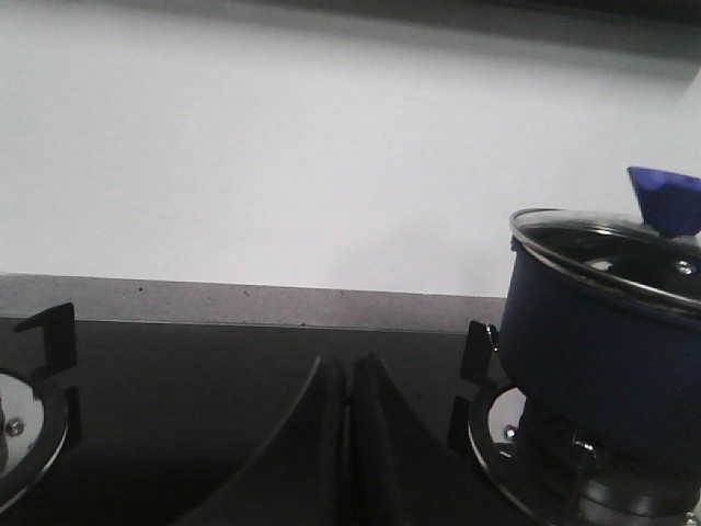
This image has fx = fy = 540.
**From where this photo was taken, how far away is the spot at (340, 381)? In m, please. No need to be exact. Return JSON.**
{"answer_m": 0.10}

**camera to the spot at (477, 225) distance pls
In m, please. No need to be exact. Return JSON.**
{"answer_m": 0.58}

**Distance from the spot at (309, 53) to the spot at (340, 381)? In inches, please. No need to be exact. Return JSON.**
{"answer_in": 18}

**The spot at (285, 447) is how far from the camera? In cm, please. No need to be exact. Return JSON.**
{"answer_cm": 8}

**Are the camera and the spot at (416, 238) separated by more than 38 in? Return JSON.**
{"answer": false}

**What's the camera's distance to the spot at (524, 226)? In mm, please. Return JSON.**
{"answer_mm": 337}

